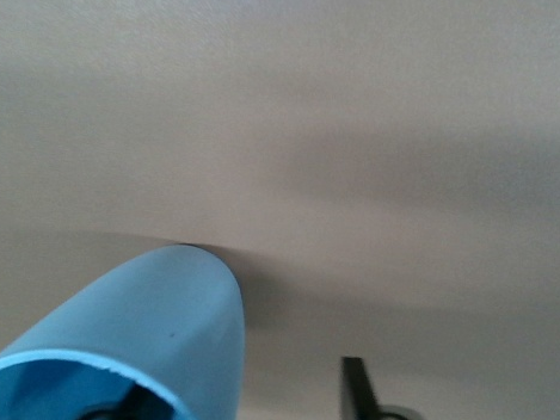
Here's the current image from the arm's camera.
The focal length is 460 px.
When you look at this photo, can you tell me which of the two, the point at <162, 323> or point <436, 134>, is positioned farther away from the camera that took it?

Point <436, 134>.

Using depth, how far is the point at <162, 323> from point <120, 286> (inches)?

1.0 inches.

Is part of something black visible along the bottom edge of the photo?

Yes, part of something black can be seen along the bottom edge.

I'd like the distance from the camera to point <533, 202>. Report lengths in inches.

7.8 inches.

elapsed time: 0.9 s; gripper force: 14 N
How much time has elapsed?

The elapsed time is 0.9 s.

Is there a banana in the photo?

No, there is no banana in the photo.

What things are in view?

A blue rounded hollow piece, black parts, and a plain greyish-beige surface.

